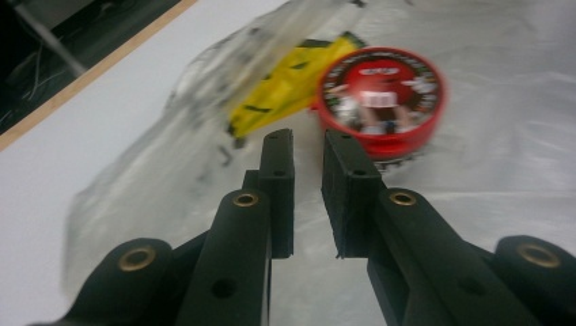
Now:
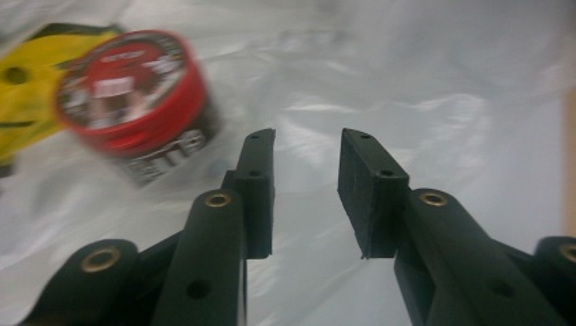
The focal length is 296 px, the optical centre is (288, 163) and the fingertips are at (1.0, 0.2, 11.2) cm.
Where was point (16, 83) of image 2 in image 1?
[266, 78]
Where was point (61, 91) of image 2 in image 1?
[326, 95]
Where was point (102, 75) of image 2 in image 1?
[364, 86]
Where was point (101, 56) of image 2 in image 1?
[356, 68]
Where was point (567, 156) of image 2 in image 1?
out of view
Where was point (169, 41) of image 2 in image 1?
[417, 62]
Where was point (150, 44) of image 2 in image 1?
[400, 63]
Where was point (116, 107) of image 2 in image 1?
[385, 118]
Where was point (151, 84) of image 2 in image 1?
[414, 102]
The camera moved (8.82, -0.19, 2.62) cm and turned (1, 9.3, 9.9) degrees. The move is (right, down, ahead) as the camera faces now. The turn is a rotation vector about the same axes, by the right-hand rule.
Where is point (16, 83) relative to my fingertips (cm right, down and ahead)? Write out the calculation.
In image 1: (266, 78)
Lens distortion: small
Without the rotation = (266, 78) rotated by (-1, -9.3, -9.9) degrees = (203, 90)
Disparity in x = 203 − 16 = 187 px
Pixels from centre = 203 − 288 = -85 px
Depth = (focal length × move right − pixels from centre × move ahead) ÷ disparity = (296 × 8.82 − (-85) × 2.62) ÷ 187 = (2610.72 − (-222.7)) ÷ 187 = 2833.42 ÷ 187 = 15.2 cm
Right of the camera = (x − centre x) × depth ÷ focal length = (16 − 288) × 15.2 ÷ 296 = -14.0 cm
Down from the camera = (y − centre y) × depth ÷ focal length = (83 − 163) × 15.2 ÷ 296 = -4.1 cm
Offset = (right, down, depth) − fingertips = (-14.0, -4.1, 15.2) − (1.0, 0.2, 11.2) = (-15.0, -4.3, 4.0) cm
Between the fingers? no
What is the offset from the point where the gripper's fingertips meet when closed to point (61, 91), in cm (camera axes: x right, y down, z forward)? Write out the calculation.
In image 1: (326, 95)
Lens distortion: small
Without the rotation = (326, 95) rotated by (-1, -9.3, -9.9) degrees = (266, 99)
Disparity in x = 266 − 61 = 205 px
Pixels from centre = 266 − 288 = -22 px
Depth = (focal length × move right − pixels from centre × move ahead) ÷ disparity = (296 × 8.82 − (-22) × 2.62) ÷ 205 = (2610.72 − (-57.64)) ÷ 205 = 2668.36 ÷ 205 = 13.0 cm
Right of the camera = (x − centre x) × depth ÷ focal length = (61 − 288) × 13.0 ÷ 296 = -10.0 cm
Down from the camera = (y − centre y) × depth ÷ focal length = (91 − 163) × 13.0 ÷ 296 = -3.2 cm
Offset = (right, down, depth) − fingertips = (-10.0, -3.2, 13.0) − (1.0, 0.2, 11.2) = (-11.0, -3.4, 1.8) cm
Between the fingers? no
